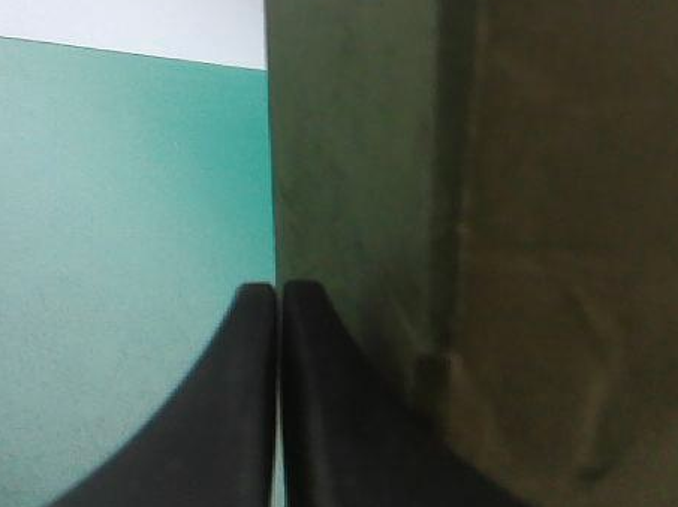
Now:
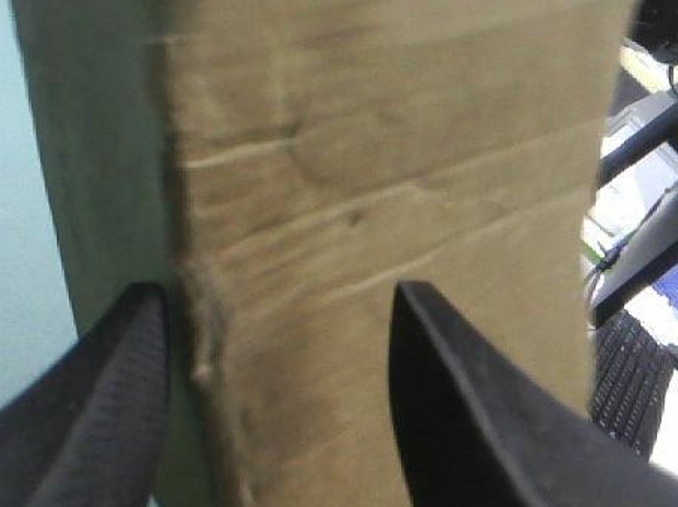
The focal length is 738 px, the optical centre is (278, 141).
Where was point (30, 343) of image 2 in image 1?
[76, 396]
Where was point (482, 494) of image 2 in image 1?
on the gripper
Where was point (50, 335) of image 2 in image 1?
[94, 389]
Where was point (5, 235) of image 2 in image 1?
[54, 287]
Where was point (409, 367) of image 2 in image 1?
on the gripper
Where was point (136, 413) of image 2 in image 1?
on the gripper
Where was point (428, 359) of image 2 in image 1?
on the gripper
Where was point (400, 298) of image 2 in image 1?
on the gripper
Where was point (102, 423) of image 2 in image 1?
on the gripper
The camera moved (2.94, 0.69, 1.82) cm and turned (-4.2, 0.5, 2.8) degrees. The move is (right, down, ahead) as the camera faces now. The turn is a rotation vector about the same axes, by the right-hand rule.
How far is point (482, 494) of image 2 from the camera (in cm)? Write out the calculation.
Same point in image 1: it moves with the camera, so can't triangulate
Depth: about 7.4 cm
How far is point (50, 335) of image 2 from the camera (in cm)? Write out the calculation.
Same point in image 1: (94, 389)
Lens distortion: small
Corrected for the turn = (94, 389) rotated by (4.2, -0.5, -2.8) degrees = (102, 339)
Disparity in x = 102 - 50 = 52 px
Pixels from centre = 102 - 278 = -176 px
Depth = (focal length * move right - pixels from centre * move ahead) / disparity = (738 * 2.94 - (-176) * 1.82) / 52 = (2169.72 - (-320.32)) / 52 = 2490.04 / 52 = 47.9 cm
